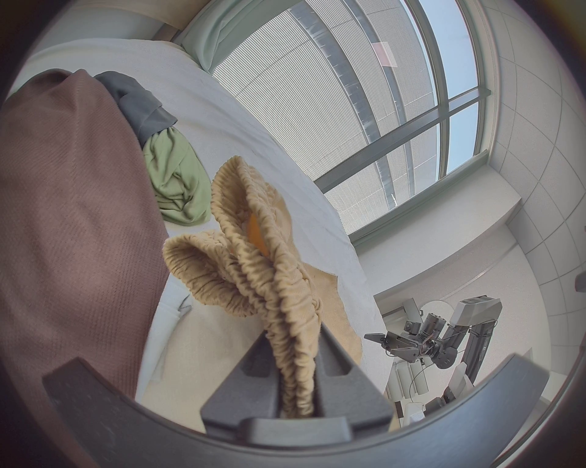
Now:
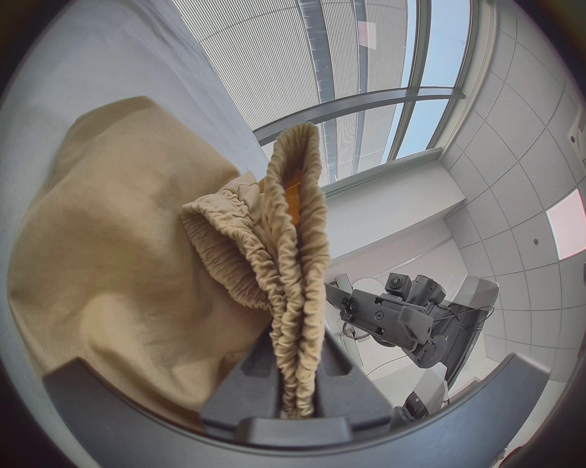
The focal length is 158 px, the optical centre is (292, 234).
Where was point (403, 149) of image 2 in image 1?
[451, 162]
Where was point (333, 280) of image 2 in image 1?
[400, 305]
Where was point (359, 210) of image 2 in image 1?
[421, 233]
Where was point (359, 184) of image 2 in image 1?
[416, 207]
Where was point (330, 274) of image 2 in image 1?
[397, 300]
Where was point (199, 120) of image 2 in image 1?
[302, 213]
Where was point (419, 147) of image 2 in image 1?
[466, 156]
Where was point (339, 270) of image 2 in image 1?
[406, 295]
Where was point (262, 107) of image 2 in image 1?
[320, 160]
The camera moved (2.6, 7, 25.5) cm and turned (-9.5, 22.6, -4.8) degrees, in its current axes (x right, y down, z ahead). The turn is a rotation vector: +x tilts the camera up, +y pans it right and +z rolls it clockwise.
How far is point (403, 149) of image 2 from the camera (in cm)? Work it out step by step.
Same point in image 1: (451, 162)
Lens distortion: too large to triangulate
Estimated depth: about 183.1 cm
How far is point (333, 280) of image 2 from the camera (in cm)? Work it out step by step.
Same point in image 1: (400, 305)
Lens distortion: too large to triangulate
Estimated depth: about 241.2 cm
